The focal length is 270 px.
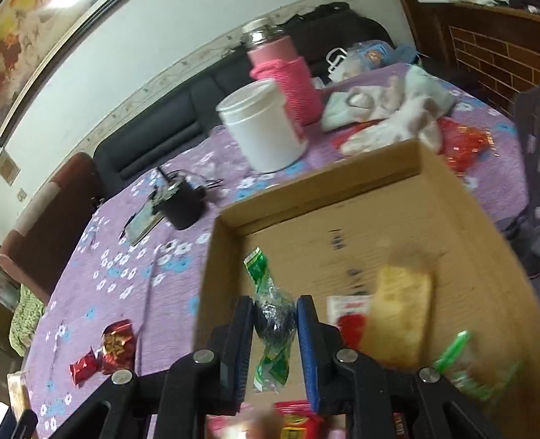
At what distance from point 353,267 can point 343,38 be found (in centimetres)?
133.4

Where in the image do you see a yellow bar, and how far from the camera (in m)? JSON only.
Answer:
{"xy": [401, 314], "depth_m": 0.138}

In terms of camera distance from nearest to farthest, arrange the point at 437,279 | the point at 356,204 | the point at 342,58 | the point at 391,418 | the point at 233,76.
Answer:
the point at 391,418, the point at 437,279, the point at 356,204, the point at 342,58, the point at 233,76

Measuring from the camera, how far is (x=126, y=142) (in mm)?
1383

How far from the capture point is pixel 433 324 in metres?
0.137

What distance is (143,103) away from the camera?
1462 mm

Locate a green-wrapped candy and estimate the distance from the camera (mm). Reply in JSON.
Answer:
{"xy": [272, 319], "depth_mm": 103}

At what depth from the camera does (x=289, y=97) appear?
1.220 ft

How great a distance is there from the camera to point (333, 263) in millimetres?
204

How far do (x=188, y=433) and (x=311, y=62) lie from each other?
141.8 cm

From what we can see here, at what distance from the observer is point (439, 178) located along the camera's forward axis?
7.33 inches

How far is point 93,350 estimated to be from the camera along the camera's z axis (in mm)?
275

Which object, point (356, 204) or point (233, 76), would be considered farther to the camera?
point (233, 76)

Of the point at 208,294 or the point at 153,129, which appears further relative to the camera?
the point at 153,129

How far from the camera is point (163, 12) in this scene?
1.117 m

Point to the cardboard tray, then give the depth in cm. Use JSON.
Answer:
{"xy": [497, 244], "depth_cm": 11.8}

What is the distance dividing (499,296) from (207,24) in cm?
165.1

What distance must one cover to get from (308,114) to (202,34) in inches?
51.33

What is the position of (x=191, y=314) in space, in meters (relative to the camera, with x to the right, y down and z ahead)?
(-0.075, 0.090, 0.239)

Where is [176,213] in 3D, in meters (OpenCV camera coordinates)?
(-0.126, -0.008, 0.351)
